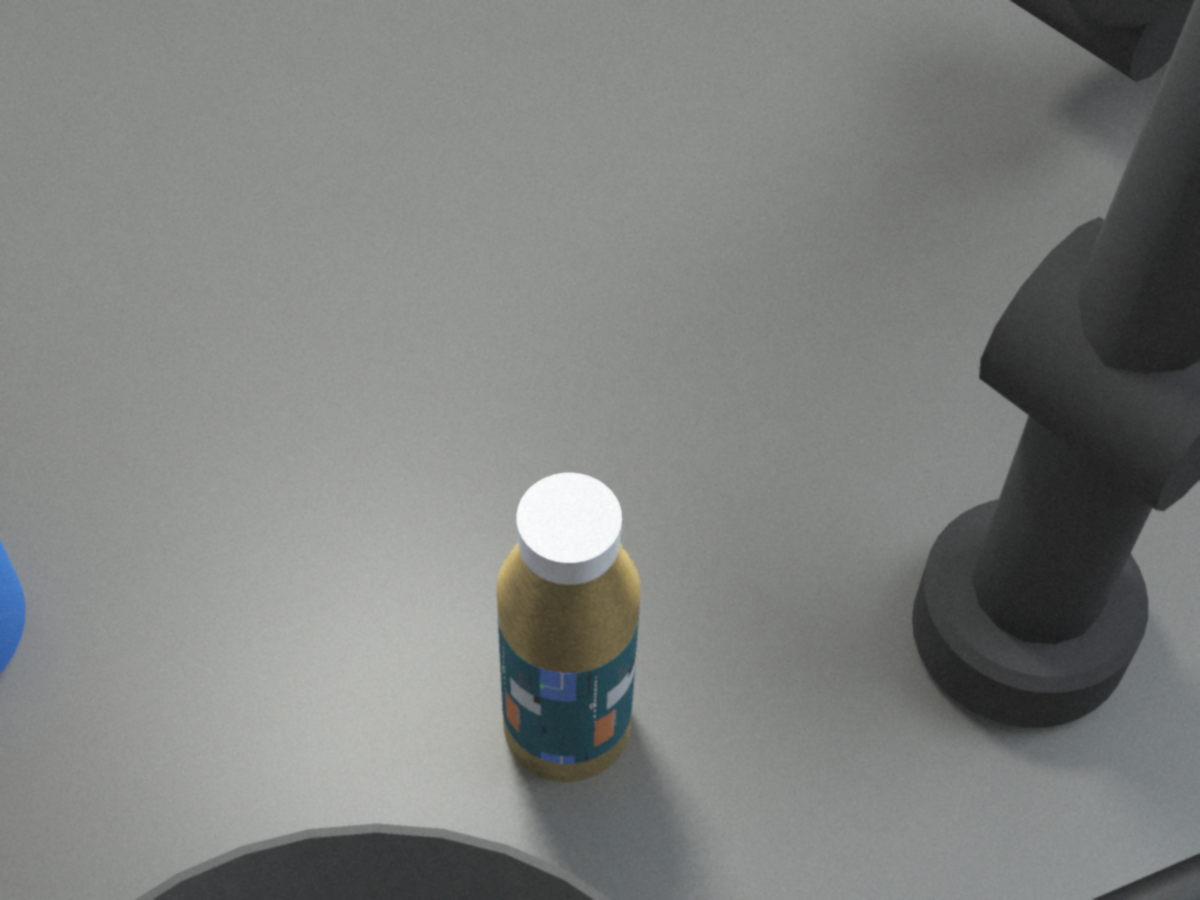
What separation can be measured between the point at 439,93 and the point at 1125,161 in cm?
29.4

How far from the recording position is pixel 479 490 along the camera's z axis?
0.728 m

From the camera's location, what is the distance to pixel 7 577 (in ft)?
2.206

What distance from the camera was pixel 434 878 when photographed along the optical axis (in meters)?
0.612

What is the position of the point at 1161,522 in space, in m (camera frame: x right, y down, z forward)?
(0.209, 0.027, 0.726)

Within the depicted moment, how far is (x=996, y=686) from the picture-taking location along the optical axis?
656 mm

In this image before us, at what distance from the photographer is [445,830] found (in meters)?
0.606

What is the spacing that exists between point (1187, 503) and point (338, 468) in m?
0.319

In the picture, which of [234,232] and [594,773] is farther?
[234,232]

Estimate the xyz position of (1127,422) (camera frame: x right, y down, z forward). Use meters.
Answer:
(0.145, -0.008, 0.535)

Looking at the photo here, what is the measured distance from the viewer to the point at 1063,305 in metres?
0.542

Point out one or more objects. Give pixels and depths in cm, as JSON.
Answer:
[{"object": "bottle", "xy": [568, 631], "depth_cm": 57.9}]

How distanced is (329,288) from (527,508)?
9.71 inches

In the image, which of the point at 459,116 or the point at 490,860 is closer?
the point at 490,860

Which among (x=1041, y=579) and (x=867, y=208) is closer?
(x=1041, y=579)

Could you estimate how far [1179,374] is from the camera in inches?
20.79

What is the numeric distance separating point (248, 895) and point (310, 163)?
13.10 inches

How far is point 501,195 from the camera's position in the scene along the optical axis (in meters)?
0.808
